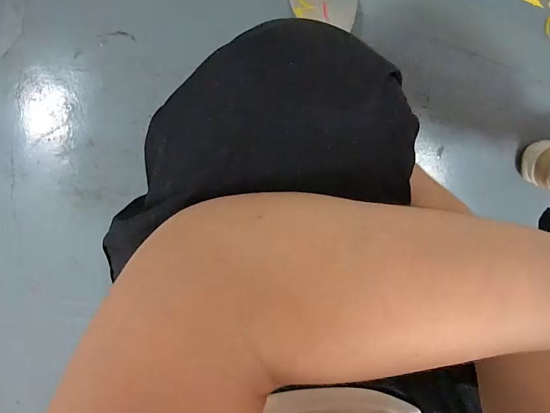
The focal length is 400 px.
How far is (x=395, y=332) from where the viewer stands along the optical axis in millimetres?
119

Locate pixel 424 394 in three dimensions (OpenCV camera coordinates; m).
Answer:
(0.154, 0.195, 0.364)

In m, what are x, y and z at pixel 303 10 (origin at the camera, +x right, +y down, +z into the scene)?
(0.038, -0.272, 0.511)

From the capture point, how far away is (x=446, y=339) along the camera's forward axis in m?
0.121

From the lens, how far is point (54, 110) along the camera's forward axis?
58.8 cm

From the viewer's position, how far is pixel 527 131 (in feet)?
1.975

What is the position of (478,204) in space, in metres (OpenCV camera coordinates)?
(0.353, -0.004, 0.638)

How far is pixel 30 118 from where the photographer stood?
0.592 m

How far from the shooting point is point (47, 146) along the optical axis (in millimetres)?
616

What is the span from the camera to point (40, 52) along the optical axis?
54.0 cm

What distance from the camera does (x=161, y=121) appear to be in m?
0.210

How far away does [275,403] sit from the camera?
315mm
